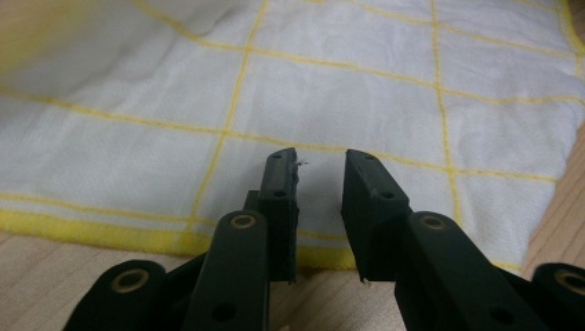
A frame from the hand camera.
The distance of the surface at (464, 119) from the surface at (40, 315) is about 0.18 metres.
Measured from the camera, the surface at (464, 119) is 0.14 metres away.
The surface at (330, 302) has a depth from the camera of 0.10 metres.
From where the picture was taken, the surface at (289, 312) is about 0.10 metres away.
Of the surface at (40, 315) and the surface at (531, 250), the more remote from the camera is the surface at (531, 250).
